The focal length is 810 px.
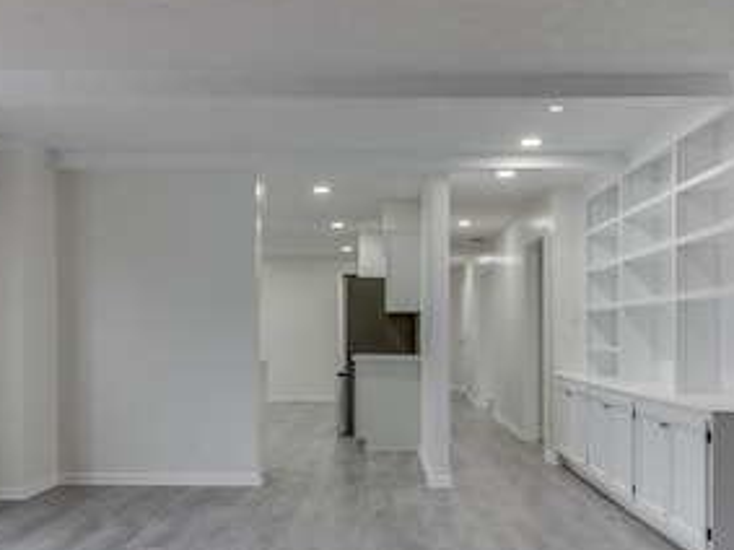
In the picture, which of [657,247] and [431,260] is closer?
[657,247]

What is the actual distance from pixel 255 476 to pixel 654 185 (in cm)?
392

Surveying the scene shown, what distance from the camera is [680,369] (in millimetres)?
5255

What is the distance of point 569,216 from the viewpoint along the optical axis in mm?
8022

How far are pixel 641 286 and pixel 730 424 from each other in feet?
7.96

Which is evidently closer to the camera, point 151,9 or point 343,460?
point 151,9

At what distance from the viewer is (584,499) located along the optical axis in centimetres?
599

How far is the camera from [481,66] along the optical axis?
4.40 meters

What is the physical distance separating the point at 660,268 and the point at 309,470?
3.50 m

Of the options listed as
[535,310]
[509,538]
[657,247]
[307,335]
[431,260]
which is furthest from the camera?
[307,335]

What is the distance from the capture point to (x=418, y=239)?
862 cm

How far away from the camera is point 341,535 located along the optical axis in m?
4.89

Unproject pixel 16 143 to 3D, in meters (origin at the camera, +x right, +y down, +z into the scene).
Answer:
(-2.59, -0.95, 6.14)

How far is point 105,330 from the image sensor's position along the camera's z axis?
6.63 meters

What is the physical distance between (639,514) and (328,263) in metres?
9.74

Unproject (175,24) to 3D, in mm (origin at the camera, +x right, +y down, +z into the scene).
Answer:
(-877, -1130, 3843)

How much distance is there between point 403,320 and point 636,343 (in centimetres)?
405

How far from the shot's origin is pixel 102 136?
19.7ft

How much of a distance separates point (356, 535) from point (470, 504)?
1262 millimetres

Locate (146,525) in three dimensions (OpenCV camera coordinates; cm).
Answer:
(-143, 163, 511)

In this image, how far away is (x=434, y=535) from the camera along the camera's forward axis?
4895 mm

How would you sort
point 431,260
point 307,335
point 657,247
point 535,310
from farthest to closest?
point 307,335, point 535,310, point 431,260, point 657,247

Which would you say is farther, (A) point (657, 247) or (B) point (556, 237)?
(B) point (556, 237)
